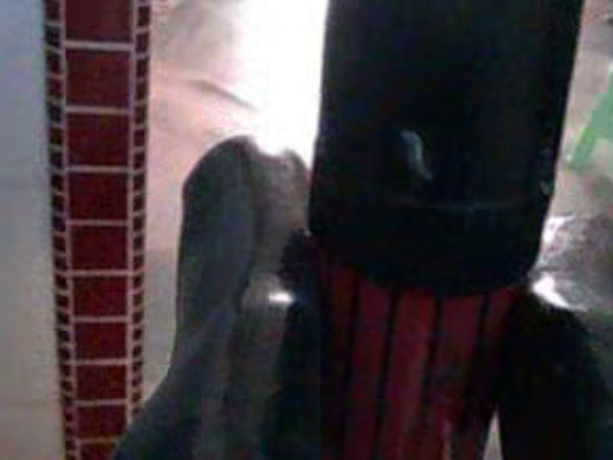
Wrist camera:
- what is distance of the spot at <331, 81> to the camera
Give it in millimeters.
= 74
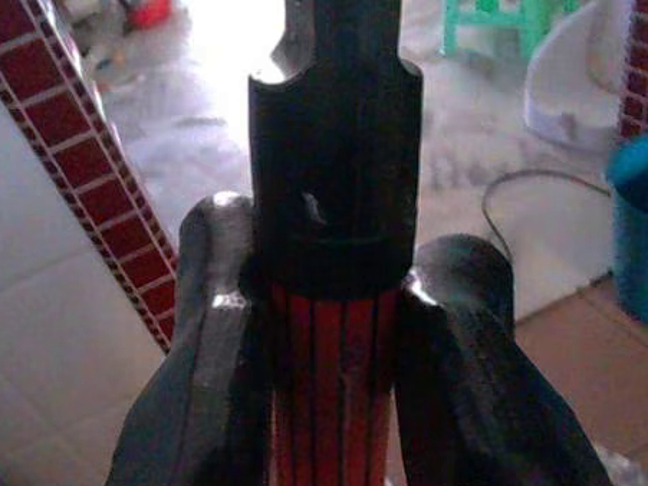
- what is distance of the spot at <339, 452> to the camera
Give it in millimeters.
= 96
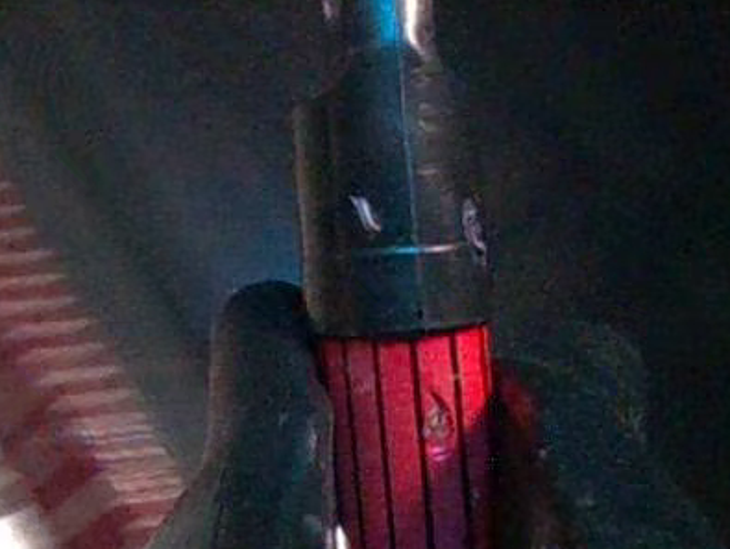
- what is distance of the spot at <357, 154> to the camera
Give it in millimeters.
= 78
